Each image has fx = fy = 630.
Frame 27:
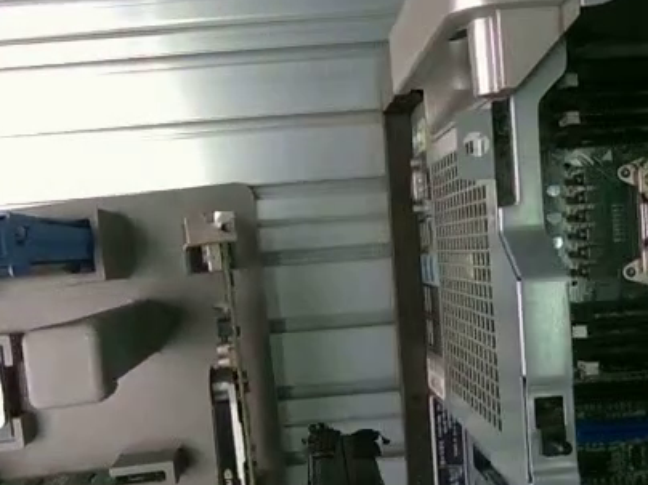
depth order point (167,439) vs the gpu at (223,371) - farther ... Point (167,439)
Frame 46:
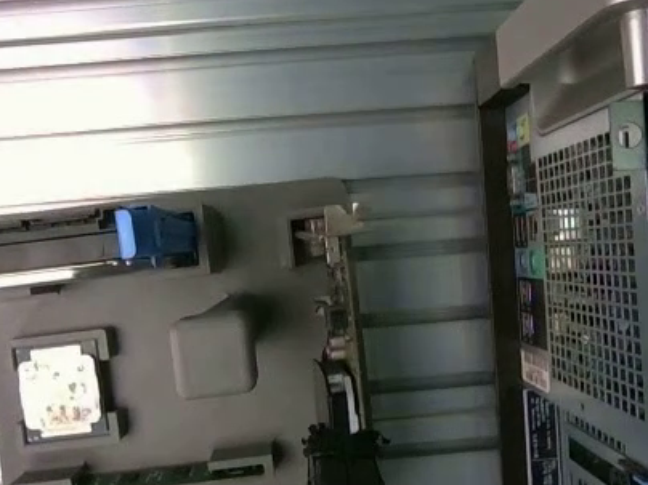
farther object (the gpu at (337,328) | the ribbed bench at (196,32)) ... The ribbed bench
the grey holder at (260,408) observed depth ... 36.5 cm
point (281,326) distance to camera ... 36.6 cm
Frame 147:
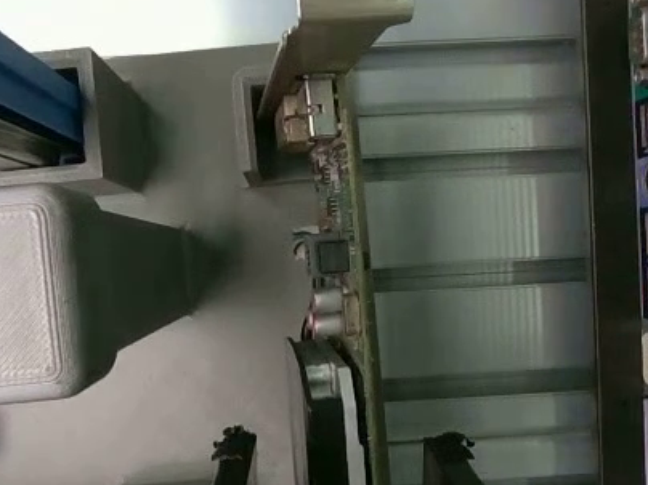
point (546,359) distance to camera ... 22.9 cm
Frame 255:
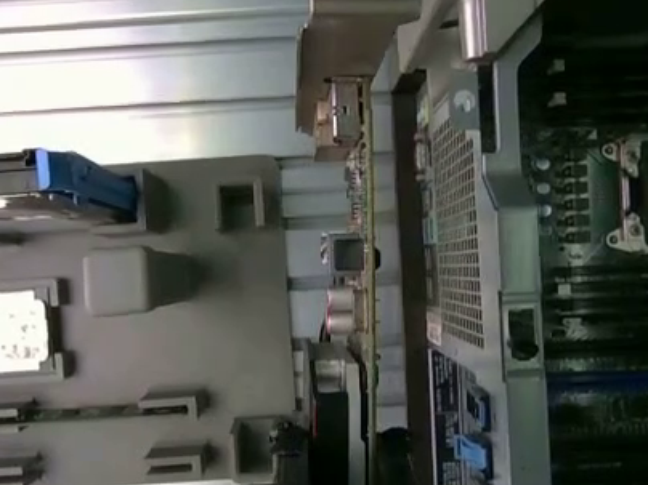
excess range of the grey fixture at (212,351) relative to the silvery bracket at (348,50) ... 26.7 cm
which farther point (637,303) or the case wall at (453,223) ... Point (637,303)
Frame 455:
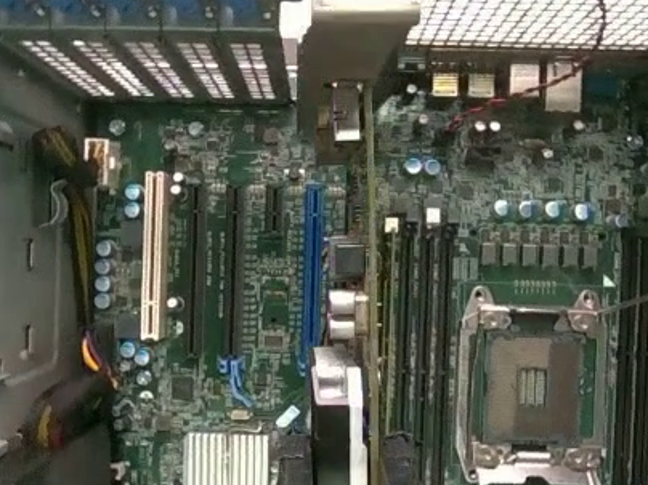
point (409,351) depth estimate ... 33.0 cm
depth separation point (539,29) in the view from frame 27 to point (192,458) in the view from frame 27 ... 15.4 cm
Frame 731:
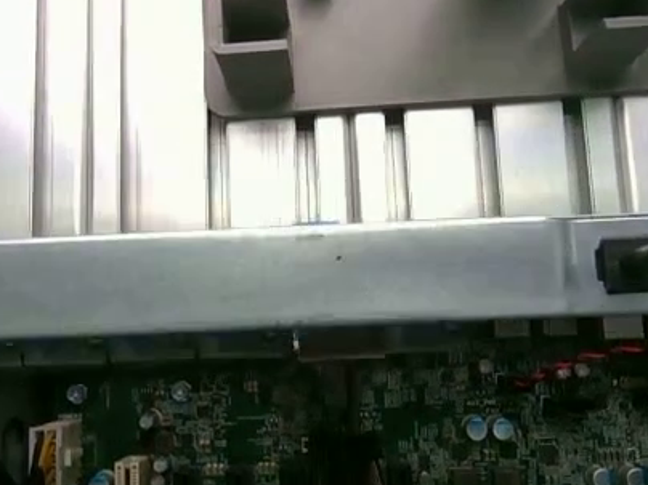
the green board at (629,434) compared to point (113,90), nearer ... The green board at (629,434)
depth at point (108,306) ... 10.3 cm
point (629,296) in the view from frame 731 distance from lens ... 10.5 cm
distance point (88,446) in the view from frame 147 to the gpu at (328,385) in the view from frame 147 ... 11.8 cm
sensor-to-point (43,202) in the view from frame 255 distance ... 26.9 cm
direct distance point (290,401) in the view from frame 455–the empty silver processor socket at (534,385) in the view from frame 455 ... 12.8 cm
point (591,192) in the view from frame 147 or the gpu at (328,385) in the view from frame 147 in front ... The gpu at (328,385) in the view from frame 147
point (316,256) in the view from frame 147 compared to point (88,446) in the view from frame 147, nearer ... Point (316,256) in the view from frame 147
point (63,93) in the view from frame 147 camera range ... 17.0 cm
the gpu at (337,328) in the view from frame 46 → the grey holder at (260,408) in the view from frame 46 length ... 9.6 cm
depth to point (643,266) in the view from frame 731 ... 10.4 cm
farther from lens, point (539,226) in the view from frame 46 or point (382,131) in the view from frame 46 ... Point (382,131) in the view from frame 46
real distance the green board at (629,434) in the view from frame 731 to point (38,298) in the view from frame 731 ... 22.7 cm
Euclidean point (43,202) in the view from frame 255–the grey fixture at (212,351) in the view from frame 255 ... 17.1 cm
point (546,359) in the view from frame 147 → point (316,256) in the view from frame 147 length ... 11.7 cm
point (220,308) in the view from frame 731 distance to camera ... 10.3 cm
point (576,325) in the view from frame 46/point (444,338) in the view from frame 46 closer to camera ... Point (576,325) in the view from frame 46
